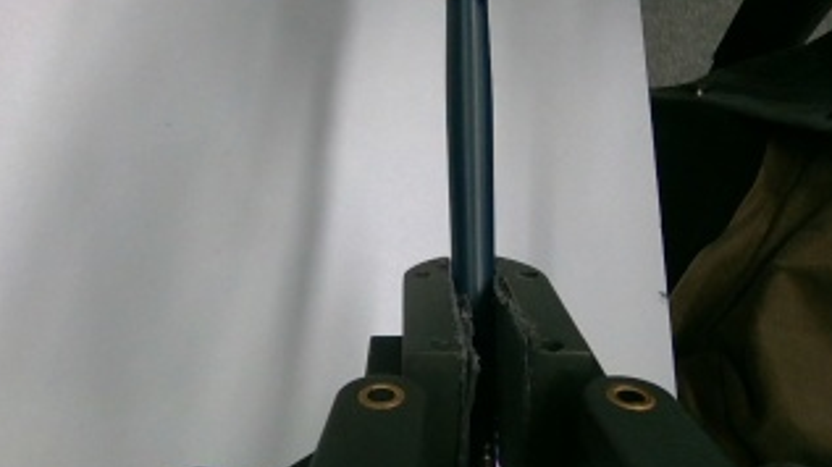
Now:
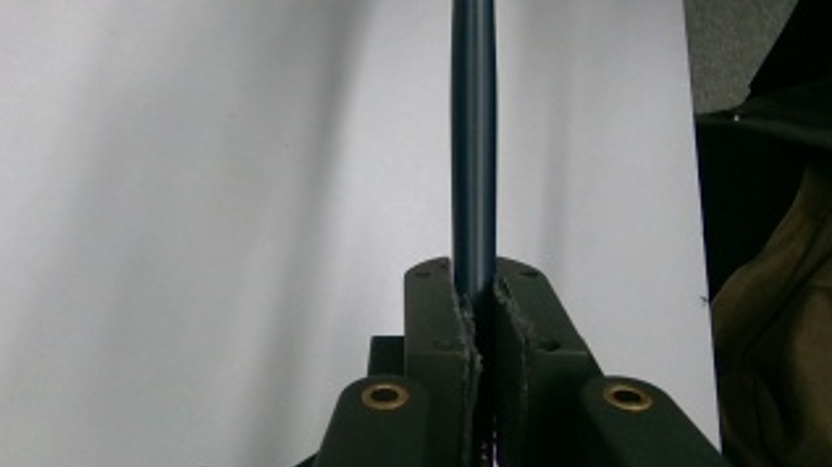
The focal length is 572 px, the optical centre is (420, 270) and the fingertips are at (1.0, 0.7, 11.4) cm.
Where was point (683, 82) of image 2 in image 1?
[639, 68]
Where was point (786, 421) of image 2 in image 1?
[751, 401]
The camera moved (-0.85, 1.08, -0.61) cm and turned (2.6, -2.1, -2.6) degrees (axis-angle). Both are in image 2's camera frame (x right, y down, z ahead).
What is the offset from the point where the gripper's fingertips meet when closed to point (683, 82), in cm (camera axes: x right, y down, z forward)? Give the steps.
Match in image 1: (639, 68)
Lens distortion: small
With the camera's turn undone = (639, 68) rotated by (-2.6, 2.1, 2.6) degrees = (668, 105)
Disparity in y = 105 - 82 = 23 px
Pixels from centre = 105 - 270 = -165 px
Depth = (focal length * move down - pixels from centre * move ahead) / disparity = (572 * 1.08 - (-165) * (-0.61)) / 23 = (617.76 - 100.65) / 23 = 517.11 / 23 = 22.5 cm
Right of the camera ~ 10.5 cm
Down from the camera ~ -7.5 cm
Offset = (right, down, depth) - fingertips = (10.5, -7.5, 22.5) - (1.0, 0.7, 11.4) = (9.5, -8.2, 11.1) cm
Would the fingertips close on that exact spot? no
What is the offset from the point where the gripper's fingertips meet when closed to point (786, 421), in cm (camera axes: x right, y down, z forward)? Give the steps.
Match in image 1: (751, 401)
Lens distortion: small
With the camera's turn undone = (751, 401) rotated by (-2.6, 2.1, 2.6) degrees = (777, 448)
Disparity in y = 448 - 421 = 27 px
Pixels from centre = 448 - 270 = 178 px
Depth = (focal length * move down - pixels from centre * move ahead) / disparity = (572 * 1.08 - 178 * (-0.61)) / 27 = (617.76 - (-108.58)) / 27 = 726.34 / 27 = 26.9 cm
Right of the camera ~ 17.4 cm
Down from the camera ~ 7.2 cm
Offset = (right, down, depth) - fingertips = (17.4, 7.2, 26.9) - (1.0, 0.7, 11.4) = (16.4, 6.5, 15.5) cm
Would the fingertips close on that exact spot? no
